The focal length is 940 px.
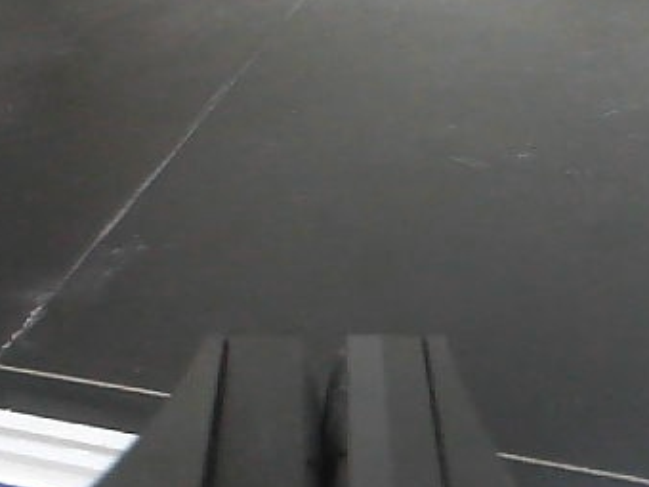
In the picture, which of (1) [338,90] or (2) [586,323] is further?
(1) [338,90]

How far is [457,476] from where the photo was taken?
0.088 meters

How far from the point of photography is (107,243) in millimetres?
419

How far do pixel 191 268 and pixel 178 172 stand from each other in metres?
0.081

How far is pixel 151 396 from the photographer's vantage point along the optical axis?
1.121ft

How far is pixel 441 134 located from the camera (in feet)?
1.525

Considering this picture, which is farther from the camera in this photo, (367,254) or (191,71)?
(191,71)

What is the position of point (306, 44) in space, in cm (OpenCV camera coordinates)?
(-1.1, -12.2, 57.1)

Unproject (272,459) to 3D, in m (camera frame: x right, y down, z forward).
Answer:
(-0.005, 0.020, 0.092)

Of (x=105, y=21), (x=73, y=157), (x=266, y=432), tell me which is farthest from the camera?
(x=105, y=21)

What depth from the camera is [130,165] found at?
47.4cm

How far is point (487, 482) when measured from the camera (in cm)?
8.7

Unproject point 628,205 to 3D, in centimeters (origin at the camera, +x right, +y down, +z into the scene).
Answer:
(12.9, -1.6, 39.9)

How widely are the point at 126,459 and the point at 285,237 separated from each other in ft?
1.048

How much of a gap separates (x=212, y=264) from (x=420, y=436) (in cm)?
31.0

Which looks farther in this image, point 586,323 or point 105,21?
point 105,21

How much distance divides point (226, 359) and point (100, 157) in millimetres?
393

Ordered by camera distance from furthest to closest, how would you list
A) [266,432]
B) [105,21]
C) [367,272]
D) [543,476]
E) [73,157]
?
[105,21] > [73,157] > [367,272] > [543,476] > [266,432]

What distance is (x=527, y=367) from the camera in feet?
1.084

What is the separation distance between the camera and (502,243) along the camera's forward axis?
387 mm

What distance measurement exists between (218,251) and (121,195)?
0.240 ft

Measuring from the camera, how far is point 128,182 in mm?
460

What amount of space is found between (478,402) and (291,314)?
0.082 meters
